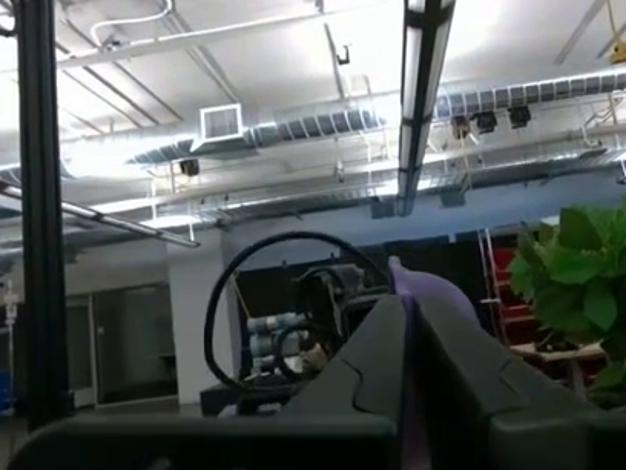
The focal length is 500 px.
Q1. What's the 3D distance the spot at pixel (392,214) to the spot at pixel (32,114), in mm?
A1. Roughly 4088 mm in a straight line.

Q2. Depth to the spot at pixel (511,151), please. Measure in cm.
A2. I'd estimate 395.9 cm.

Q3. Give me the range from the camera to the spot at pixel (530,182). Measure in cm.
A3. 442.8 cm.

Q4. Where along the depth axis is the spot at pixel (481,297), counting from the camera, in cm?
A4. Maybe 431.5 cm.

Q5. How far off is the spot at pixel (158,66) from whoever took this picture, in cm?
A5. Around 292.5 cm.

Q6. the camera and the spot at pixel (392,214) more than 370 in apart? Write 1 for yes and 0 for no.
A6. 0

